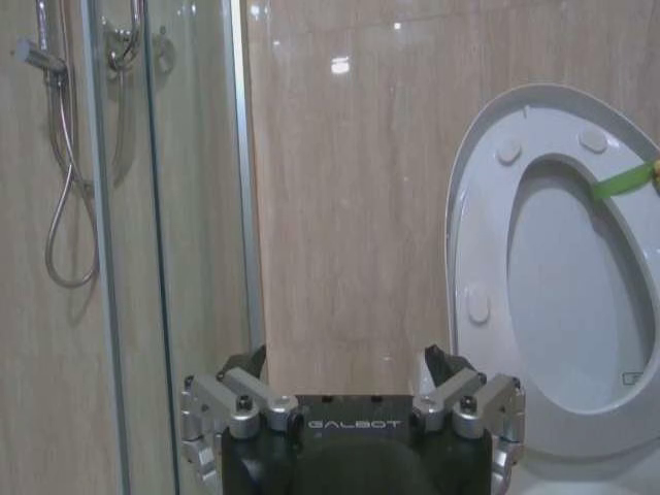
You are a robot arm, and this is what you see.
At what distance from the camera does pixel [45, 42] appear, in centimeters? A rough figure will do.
about 86 cm
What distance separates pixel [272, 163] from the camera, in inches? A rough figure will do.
about 36 in
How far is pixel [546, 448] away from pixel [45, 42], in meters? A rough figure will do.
about 1.28 m
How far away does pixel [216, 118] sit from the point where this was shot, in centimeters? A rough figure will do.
about 83 cm
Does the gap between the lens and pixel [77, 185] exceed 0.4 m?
yes
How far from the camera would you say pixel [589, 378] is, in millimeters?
about 533 mm
